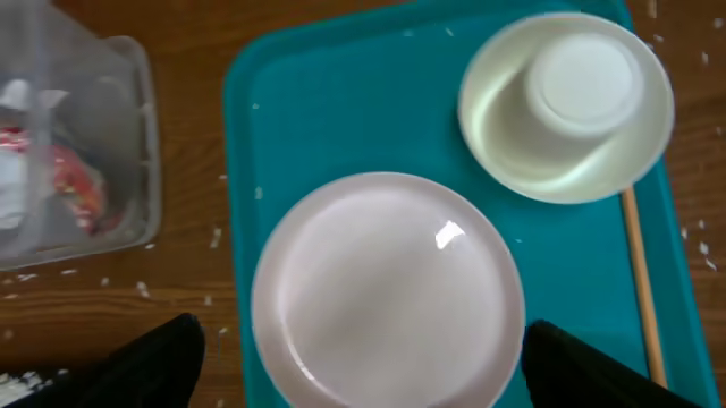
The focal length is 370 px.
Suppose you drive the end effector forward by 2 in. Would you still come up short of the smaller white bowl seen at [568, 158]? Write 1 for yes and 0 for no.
1
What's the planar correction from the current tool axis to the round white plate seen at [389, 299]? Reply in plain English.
The alignment correction needed for the round white plate seen at [389, 299] in gripper coordinates is 0.7 in right and 4.1 in down.
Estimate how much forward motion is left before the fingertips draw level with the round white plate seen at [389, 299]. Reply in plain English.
Counting only the direction the gripper points, the round white plate seen at [389, 299] is ahead of the jaw tips by 5.4 in.
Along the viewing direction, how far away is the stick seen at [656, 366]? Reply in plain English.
In camera coordinates, the stick seen at [656, 366] has a depth of 9.3 in.
